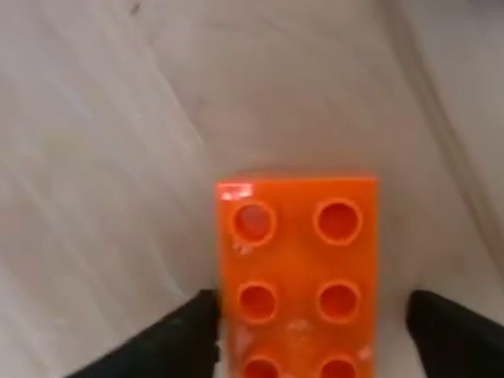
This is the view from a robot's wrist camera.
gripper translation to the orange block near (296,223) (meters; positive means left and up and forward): [0.01, 0.03, -0.02]
